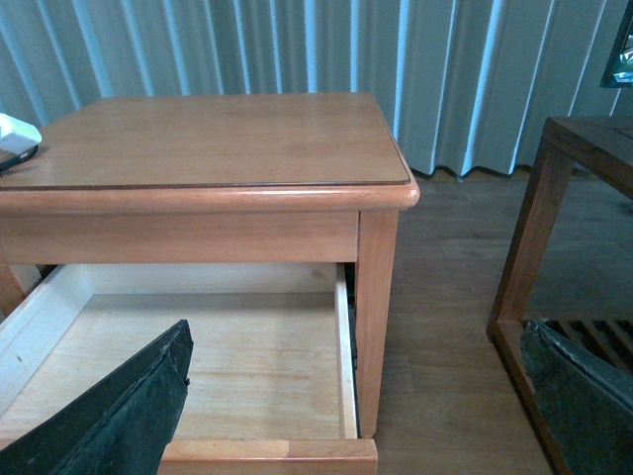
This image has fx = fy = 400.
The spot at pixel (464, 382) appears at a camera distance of 0.754 m.
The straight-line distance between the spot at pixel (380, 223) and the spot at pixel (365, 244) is 0.028 m.
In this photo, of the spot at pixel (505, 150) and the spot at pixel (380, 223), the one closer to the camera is the spot at pixel (380, 223).
